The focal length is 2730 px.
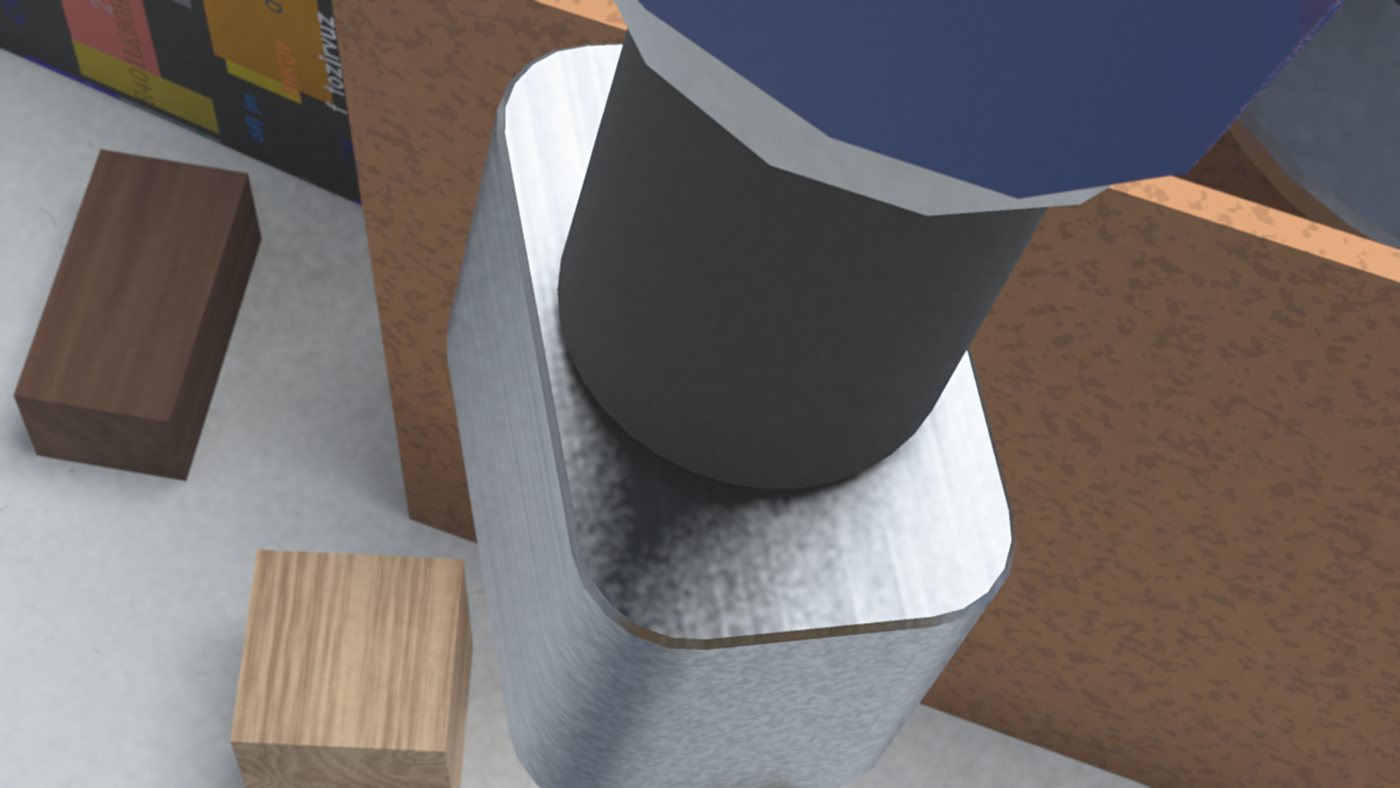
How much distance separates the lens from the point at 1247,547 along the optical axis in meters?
0.525

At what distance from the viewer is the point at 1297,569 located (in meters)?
0.525

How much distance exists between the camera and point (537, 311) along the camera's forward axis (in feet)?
1.080

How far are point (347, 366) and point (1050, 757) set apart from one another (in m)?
0.198

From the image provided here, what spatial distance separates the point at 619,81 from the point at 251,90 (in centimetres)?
40.8

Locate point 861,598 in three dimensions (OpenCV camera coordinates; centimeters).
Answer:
(1.9, 2.4, 31.9)

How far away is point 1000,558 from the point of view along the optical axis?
0.325 meters

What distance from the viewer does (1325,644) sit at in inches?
21.44

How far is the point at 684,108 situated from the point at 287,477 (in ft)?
1.343

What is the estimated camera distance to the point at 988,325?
49.4cm

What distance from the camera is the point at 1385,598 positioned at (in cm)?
52.1

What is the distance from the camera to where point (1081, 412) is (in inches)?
19.95

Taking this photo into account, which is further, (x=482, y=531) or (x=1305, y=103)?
(x=1305, y=103)

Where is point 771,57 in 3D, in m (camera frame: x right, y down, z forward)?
(0.006, -0.027, 0.219)

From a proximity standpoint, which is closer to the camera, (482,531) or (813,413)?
(813,413)

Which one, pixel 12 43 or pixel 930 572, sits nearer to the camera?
pixel 930 572

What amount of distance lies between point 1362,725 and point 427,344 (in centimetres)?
21.1
